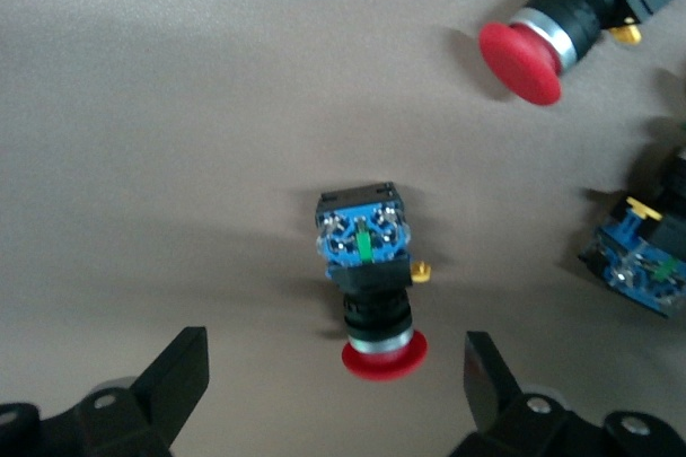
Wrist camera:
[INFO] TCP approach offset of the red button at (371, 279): 1.3 centimeters
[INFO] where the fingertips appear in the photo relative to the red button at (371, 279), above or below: below
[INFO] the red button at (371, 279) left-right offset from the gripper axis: right by 1.3 centimeters
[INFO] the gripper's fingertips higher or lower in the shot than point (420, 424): higher
